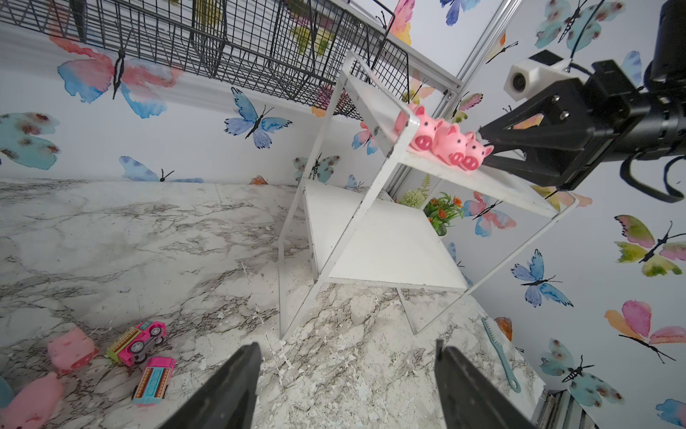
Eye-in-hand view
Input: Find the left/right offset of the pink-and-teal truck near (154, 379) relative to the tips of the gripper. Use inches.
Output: 8 in left to line up with the pink-and-teal truck near (154, 379).
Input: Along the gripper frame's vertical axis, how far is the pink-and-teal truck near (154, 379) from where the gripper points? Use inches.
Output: The gripper's vertical error to the pink-and-teal truck near (154, 379), expressed in its own frame, is 7 in down.
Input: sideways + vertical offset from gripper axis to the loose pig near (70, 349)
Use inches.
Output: To line the gripper up with the loose pig near (70, 349) in its own frame, it should move 12 in left and 6 in down.
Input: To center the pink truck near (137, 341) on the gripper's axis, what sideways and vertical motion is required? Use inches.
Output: To line the gripper up with the pink truck near (137, 341) in its own frame, it should move 10 in left and 6 in down.
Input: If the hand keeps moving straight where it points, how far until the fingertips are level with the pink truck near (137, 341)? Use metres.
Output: 0.13 m or so.
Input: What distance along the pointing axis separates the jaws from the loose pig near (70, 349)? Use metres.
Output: The loose pig near (70, 349): 0.11 m.
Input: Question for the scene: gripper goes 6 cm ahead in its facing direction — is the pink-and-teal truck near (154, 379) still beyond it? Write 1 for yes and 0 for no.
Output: 1
